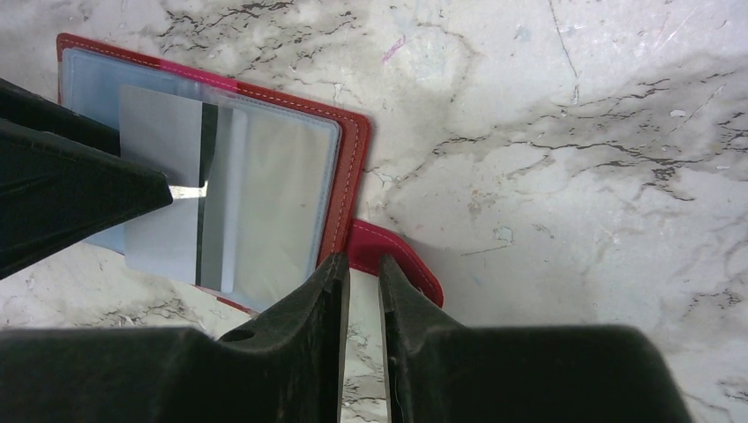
<question>Along the line the hand is pointing, how far ahead of the fingertips does the red card holder at (x=351, y=235) lie (cm)?</question>
<answer>1.1 cm more.</answer>
<question>teleop check: sideways distance from claw to the red card holder at (x=351, y=235) (cm)?</question>
<answer>It comes to 0.5 cm to the left.</answer>
